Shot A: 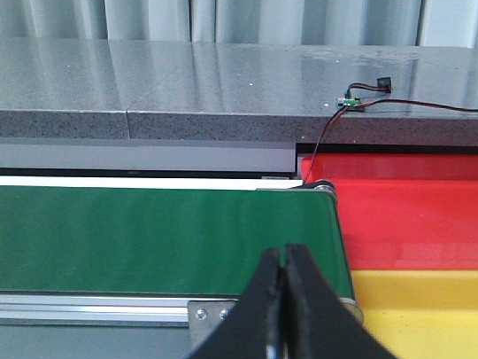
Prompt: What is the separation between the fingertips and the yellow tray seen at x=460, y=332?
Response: 28.9 cm.

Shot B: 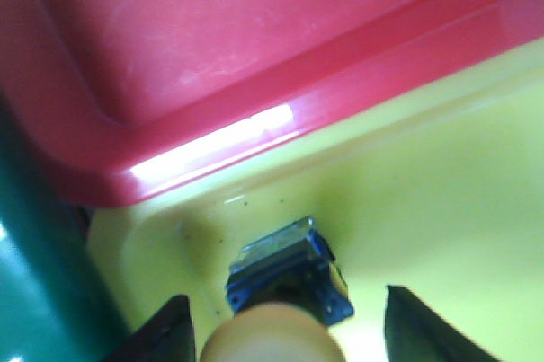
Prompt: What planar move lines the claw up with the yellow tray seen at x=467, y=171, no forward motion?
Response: 6.5 cm right; 2.4 cm up.

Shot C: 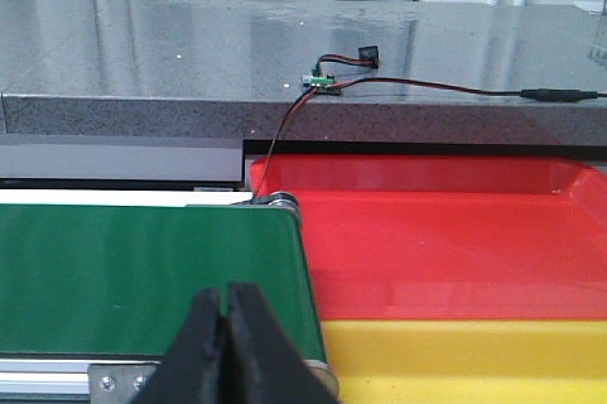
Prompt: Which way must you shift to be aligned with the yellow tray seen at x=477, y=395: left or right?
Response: Right.

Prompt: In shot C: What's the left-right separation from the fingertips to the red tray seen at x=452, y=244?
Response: 18.6 cm right.

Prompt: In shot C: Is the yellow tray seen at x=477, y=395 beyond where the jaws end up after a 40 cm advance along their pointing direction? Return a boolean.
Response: False

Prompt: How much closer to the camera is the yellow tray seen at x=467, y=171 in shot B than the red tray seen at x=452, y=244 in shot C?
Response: 35.0 cm.

